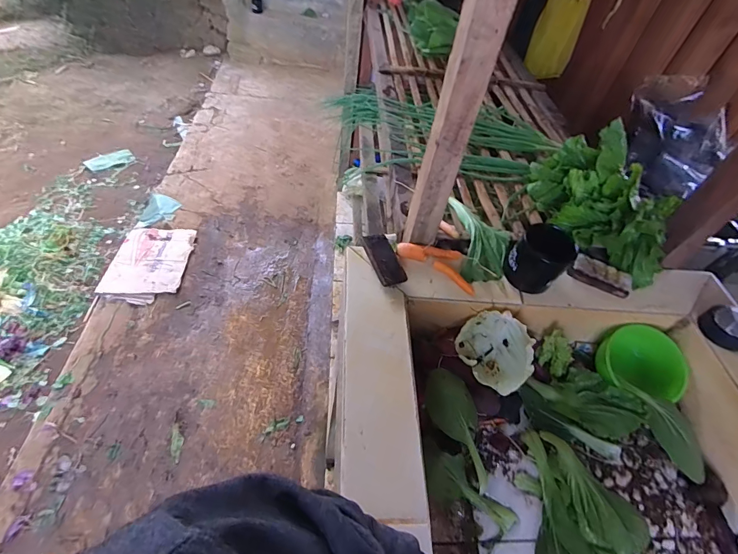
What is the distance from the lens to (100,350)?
1.470 metres

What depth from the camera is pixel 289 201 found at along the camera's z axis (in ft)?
7.007

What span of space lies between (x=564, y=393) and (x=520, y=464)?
15.3cm

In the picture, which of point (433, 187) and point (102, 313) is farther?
point (102, 313)

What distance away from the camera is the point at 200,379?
1.452m

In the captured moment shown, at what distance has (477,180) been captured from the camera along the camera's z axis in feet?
2.687

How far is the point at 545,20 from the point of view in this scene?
156.3 cm

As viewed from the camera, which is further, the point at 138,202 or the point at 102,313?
the point at 138,202

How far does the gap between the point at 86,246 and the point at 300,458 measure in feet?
4.999

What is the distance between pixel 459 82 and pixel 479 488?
1.838 ft

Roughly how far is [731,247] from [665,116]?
2.754ft

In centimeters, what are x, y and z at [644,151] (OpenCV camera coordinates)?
(111.2, -50.7, 153.0)

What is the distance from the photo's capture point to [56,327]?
162.6cm

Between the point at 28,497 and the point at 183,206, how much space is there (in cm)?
136.1

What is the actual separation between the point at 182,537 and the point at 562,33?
2.038 metres

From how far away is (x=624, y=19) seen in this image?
1.824 meters

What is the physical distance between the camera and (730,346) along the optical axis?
24.34 inches

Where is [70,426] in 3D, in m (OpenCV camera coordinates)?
(-1.018, 0.511, 1.293)

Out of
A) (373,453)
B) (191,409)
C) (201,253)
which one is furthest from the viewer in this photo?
(201,253)

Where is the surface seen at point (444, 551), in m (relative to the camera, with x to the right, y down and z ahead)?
(0.104, 0.381, 0.527)

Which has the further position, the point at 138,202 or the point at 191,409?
the point at 138,202

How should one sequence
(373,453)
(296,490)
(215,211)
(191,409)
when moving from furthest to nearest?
(215,211) → (191,409) → (373,453) → (296,490)

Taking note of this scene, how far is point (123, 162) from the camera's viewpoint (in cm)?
237.9
